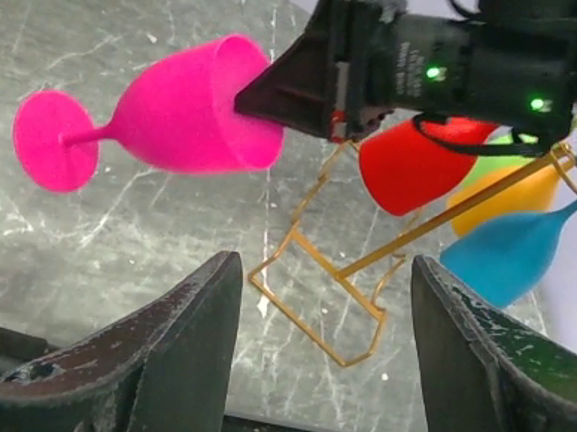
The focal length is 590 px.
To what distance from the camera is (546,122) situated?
303 mm

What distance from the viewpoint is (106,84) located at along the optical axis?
25.76 inches

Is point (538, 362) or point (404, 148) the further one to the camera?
point (404, 148)

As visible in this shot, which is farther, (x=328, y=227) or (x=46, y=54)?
(x=328, y=227)

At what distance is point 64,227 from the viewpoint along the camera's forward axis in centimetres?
54.3

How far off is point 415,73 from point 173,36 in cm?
52.0

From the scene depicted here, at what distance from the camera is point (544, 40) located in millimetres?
286

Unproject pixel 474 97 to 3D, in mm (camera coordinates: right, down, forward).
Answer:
(102, -65, 309)

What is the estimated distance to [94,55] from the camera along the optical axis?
665 mm

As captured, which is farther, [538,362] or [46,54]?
[46,54]

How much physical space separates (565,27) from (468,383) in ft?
0.788

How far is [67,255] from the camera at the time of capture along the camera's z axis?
0.531 metres

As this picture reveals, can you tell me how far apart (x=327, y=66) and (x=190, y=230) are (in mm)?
319

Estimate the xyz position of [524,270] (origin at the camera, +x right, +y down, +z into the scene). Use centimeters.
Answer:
(21.0, 4.9, 50.8)

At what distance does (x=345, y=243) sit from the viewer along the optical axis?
0.768m

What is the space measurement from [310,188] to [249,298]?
0.208 metres

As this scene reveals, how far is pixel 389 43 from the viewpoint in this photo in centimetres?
32.1

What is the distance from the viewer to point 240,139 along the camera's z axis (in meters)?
0.382

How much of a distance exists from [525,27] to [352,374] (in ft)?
1.557

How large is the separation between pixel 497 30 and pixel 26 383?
0.964 ft

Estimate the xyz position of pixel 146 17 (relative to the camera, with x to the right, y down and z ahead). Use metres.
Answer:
(-0.180, -0.255, 0.748)

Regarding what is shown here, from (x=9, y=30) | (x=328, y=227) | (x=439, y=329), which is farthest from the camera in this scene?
(x=328, y=227)

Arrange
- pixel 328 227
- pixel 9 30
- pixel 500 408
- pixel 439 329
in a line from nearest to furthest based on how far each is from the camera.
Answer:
pixel 500 408 < pixel 439 329 < pixel 9 30 < pixel 328 227
